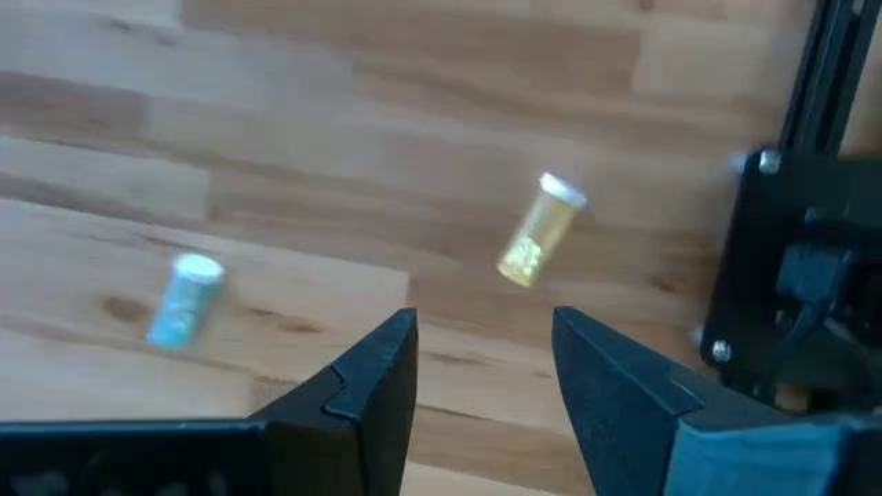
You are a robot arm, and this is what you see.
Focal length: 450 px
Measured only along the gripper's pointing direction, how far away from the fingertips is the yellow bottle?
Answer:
17.6 cm
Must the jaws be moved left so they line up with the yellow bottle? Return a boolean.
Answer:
False
